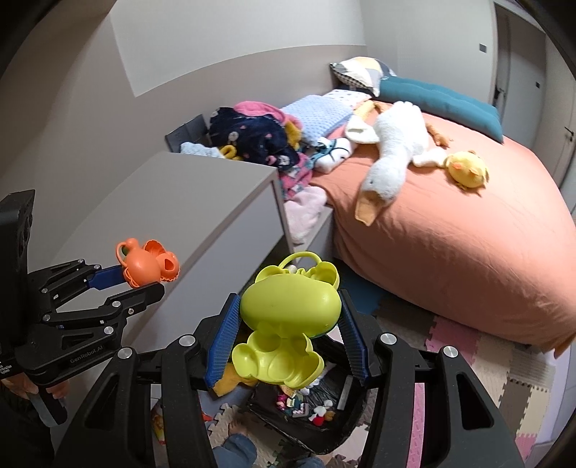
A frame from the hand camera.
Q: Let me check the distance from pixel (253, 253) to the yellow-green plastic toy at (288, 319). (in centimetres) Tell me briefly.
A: The yellow-green plastic toy at (288, 319) lies at a distance from pixel (253, 253) of about 35.3cm.
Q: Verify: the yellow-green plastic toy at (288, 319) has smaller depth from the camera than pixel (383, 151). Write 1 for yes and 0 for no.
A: 1
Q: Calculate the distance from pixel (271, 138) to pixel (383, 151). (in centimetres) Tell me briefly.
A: The actual distance between pixel (271, 138) and pixel (383, 151) is close to 46.1cm.
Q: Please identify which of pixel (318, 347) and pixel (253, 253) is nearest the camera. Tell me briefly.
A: Between pixel (253, 253) and pixel (318, 347), the nearer to the camera turns out to be pixel (253, 253).
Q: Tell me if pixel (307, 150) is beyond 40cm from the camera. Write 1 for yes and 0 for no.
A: 1
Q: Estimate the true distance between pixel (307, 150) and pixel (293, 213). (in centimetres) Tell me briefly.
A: The distance from pixel (307, 150) to pixel (293, 213) is 30.4cm.
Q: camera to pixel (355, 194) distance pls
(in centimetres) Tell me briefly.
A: Pixel (355, 194) appears at a camera distance of 73.7cm.
